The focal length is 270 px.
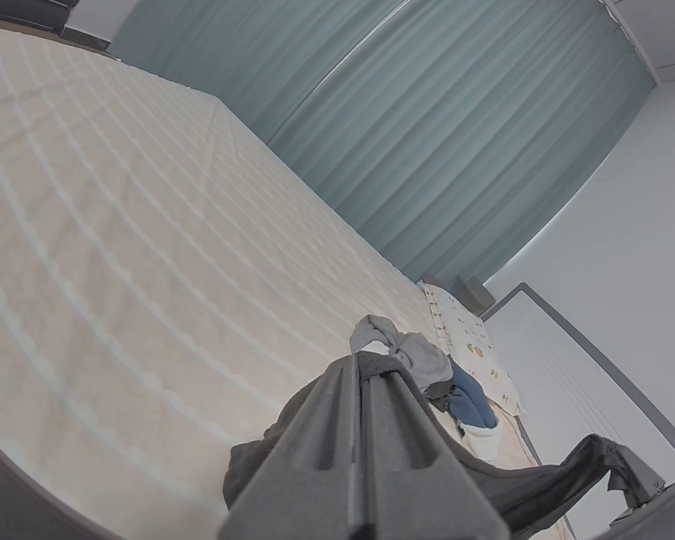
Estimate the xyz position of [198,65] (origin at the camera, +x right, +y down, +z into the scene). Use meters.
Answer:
(-0.949, -1.290, 1.384)

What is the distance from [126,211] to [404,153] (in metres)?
1.469

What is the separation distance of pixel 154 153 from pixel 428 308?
122.1cm

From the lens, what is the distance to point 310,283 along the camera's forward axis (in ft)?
2.162

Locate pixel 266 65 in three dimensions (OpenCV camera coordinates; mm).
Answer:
(-462, -1212, 1356)

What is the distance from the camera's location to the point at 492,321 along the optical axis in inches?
56.35

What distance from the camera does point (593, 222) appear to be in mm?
1180

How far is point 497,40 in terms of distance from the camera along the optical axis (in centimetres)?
112.1

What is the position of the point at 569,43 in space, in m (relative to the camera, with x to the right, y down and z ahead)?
(1.527, -1.423, 1.025)

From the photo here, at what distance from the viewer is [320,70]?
133.9 centimetres

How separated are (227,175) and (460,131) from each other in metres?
1.363

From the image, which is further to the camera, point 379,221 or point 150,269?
point 379,221

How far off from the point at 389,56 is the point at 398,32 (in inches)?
6.58

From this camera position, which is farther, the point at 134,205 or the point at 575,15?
the point at 575,15

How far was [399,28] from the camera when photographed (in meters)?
1.180

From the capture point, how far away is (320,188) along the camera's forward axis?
163.1 cm

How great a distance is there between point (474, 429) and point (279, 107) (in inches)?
69.03

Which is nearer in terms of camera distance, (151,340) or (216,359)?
(151,340)

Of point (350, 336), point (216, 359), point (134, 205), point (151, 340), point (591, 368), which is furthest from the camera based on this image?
point (591, 368)

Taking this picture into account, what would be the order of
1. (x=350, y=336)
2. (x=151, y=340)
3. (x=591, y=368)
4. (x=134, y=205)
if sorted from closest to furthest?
(x=151, y=340) → (x=134, y=205) → (x=350, y=336) → (x=591, y=368)

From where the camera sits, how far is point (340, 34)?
1.236 m

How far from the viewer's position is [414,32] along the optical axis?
118.1cm

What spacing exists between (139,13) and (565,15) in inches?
121.57
